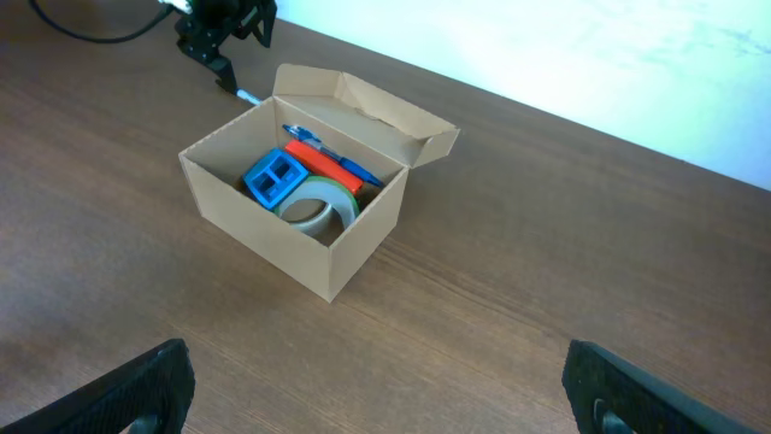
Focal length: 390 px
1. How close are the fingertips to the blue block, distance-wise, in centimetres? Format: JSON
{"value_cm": 33.8}
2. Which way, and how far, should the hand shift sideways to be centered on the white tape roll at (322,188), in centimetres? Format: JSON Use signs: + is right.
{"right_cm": -6.6}
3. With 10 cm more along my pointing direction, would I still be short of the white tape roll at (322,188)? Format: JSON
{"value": true}
